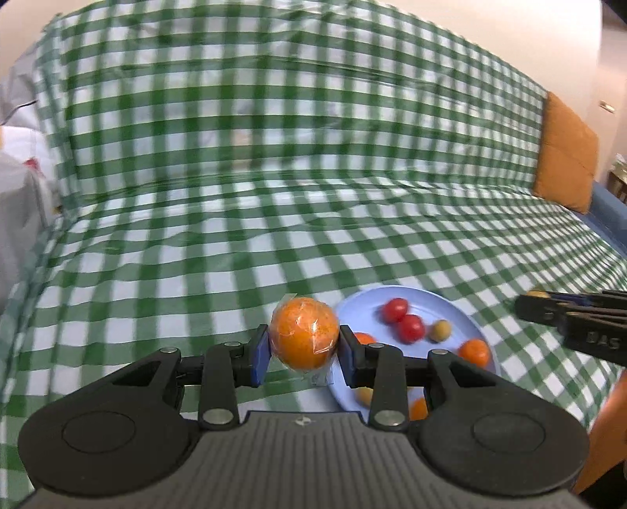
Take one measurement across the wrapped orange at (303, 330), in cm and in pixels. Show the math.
Actual size ≈ 3.7 cm
Edges: (295, 370), (310, 297)
Apparent size = √((310 − 295)² + (370 − 297)²) = 75 px
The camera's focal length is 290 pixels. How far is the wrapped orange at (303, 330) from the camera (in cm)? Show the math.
Depth = focal length × actual size / apparent size = 290 × 3.7 / 75 = 14.3 cm
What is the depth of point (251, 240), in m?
0.411
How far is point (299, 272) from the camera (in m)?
0.376
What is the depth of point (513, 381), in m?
0.263
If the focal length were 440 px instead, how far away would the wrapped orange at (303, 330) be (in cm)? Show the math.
Depth = focal length × actual size / apparent size = 440 × 3.7 / 75 = 21.7 cm
